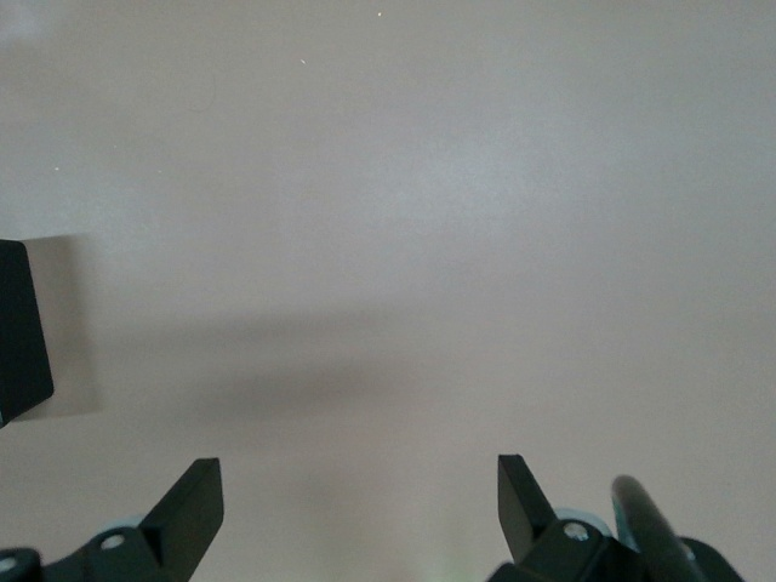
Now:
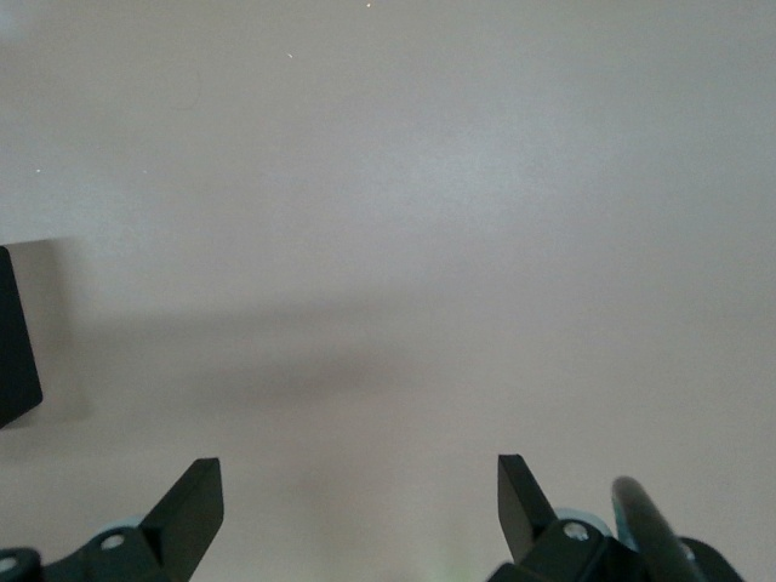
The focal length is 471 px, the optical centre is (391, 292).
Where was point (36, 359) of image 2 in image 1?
[49, 353]
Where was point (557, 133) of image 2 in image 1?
[560, 139]
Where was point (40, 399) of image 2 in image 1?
[51, 392]
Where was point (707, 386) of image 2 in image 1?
[707, 388]
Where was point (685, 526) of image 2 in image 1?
[686, 526]
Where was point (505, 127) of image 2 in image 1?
[509, 133]
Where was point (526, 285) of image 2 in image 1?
[529, 286]
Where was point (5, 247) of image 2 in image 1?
[22, 243]
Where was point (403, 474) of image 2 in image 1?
[406, 472]
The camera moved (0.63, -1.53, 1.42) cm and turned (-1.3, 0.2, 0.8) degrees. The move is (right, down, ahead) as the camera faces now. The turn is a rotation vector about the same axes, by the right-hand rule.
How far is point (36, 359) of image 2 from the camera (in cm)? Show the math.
Match in image 1: (49, 353)
Lens distortion: small
Without the rotation = (49, 353) rotated by (1.3, -0.2, -0.8) degrees = (48, 347)
Parallax in x = 48 - 36 = 12 px
Pixels from centre = 48 - 391 = -343 px
Depth = (focal length * move right - pixels from centre * move ahead) / parallax = (471 * 0.63 - (-343) * 1.42) / 12 = (296.73 - (-487.06)) / 12 = 783.79 / 12 = 65.3 cm
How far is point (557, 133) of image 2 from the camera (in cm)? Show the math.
Match in image 1: (560, 139)
Lens distortion: small
Without the rotation = (560, 139) rotated by (1.3, -0.2, -0.8) degrees = (557, 125)
Parallax in y = 125 - 133 = -8 px, too small to triangulate
Estimated depth: about 59.8 cm
